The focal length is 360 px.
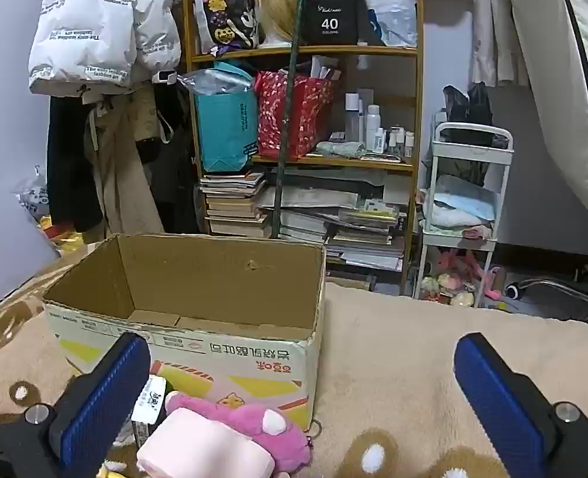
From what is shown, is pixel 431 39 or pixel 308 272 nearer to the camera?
pixel 308 272

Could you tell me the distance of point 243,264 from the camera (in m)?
0.379

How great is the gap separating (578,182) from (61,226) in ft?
4.870

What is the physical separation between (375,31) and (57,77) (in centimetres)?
83.2

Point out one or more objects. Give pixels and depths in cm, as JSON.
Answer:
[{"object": "pink roll-cake plush", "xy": [211, 464], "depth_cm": 18.7}, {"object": "white cart", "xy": [463, 206], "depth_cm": 85.4}, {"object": "magenta plush", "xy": [270, 429], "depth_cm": 23.7}]

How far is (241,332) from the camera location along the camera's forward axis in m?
0.400

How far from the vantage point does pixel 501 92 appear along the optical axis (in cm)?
97.4

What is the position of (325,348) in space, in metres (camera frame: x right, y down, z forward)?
(0.033, 0.119, 0.381)

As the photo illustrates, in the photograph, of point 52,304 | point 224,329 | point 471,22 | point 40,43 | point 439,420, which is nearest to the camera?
point 52,304

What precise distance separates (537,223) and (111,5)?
156.2cm

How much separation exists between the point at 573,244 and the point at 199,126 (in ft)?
4.693

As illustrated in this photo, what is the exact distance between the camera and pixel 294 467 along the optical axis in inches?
9.08

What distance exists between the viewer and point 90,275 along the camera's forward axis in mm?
339

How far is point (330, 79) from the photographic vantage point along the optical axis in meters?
0.968

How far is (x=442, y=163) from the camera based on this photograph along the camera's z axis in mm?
975

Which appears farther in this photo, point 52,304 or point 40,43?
point 40,43

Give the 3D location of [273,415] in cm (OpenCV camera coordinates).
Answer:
(-1.5, 12.8, 24.1)

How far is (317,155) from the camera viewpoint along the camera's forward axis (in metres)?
1.032
